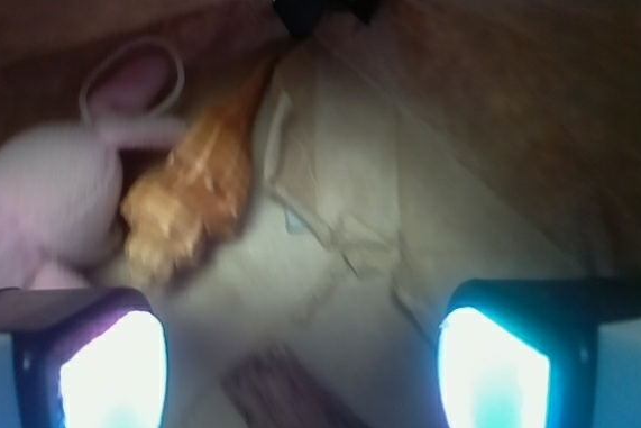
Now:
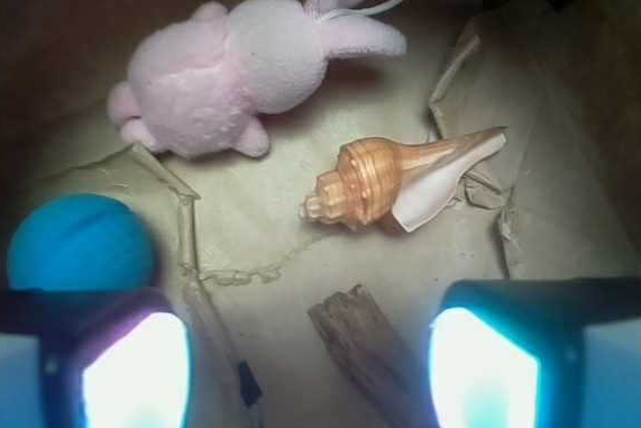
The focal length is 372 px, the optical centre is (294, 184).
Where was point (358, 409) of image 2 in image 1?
out of view
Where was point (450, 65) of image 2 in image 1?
[270, 134]
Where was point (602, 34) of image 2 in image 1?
[428, 27]
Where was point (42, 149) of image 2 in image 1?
out of view
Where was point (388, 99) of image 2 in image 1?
hidden
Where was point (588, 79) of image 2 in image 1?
[434, 80]
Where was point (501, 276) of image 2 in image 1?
[424, 343]
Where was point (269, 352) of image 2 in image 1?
out of view
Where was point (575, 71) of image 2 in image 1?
[416, 76]
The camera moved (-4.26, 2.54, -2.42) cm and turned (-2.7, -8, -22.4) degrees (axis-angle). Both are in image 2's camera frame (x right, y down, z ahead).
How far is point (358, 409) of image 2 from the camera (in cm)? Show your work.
Match in image 1: out of view, so can't triangulate
Depth ≈ 12.6 cm
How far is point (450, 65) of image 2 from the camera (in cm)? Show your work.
Match in image 1: (270, 134)
Lens distortion: small
Without the rotation = (270, 134) rotated by (2.7, 8, 22.4) degrees = (345, 121)
Parallax in x = 345 - 450 = -105 px
Pixels from centre = 345 - 294 = 51 px
Depth = (focal length · move right - pixels from centre · move ahead) / parallax = (372 · (-4.26) - 51 · (-2.42)) / (-105) = (-1584.72 - (-123.42)) / (-105) = -1461.3 / (-105) = 13.9 cm
